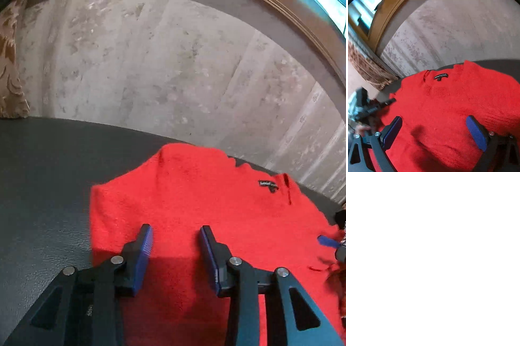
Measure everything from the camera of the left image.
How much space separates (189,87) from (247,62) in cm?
11.6

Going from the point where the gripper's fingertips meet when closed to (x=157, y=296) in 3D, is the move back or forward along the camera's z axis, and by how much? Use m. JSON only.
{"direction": "back", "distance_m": 0.035}

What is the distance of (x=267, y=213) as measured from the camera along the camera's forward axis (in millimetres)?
190

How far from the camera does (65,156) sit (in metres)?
0.18

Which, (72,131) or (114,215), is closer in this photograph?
(114,215)

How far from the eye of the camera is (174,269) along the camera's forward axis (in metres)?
0.11

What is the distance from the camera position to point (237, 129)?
1.001ft

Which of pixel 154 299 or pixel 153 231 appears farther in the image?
pixel 153 231

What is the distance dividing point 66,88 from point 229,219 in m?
0.34

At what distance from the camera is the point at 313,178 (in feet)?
1.30

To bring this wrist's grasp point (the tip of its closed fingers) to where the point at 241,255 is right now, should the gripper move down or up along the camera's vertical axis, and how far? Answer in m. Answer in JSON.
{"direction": "down", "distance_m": 0.035}

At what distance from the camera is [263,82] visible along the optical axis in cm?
23.1

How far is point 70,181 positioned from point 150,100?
189 mm

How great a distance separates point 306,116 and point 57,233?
47.3 cm

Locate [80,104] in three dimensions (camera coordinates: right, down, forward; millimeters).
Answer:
(-176, -133, 255)

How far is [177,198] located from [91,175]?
105mm

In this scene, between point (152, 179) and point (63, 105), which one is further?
point (63, 105)

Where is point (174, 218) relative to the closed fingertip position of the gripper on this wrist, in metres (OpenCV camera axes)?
(-0.001, -0.003, 0.013)

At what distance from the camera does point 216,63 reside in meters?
0.22

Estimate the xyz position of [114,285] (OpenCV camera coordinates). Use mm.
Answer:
(-27, 51, 58)

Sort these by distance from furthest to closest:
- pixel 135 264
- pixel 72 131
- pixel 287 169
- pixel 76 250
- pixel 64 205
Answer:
pixel 287 169 → pixel 72 131 → pixel 64 205 → pixel 76 250 → pixel 135 264

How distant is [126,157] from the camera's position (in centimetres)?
21.9

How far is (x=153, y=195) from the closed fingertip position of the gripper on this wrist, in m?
0.04

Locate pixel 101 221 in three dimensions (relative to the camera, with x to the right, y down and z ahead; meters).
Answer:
(-0.058, 0.038, 0.119)

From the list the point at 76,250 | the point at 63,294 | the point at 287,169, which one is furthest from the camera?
the point at 287,169

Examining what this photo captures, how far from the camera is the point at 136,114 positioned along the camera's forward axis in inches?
11.15

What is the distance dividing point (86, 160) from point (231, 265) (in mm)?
197
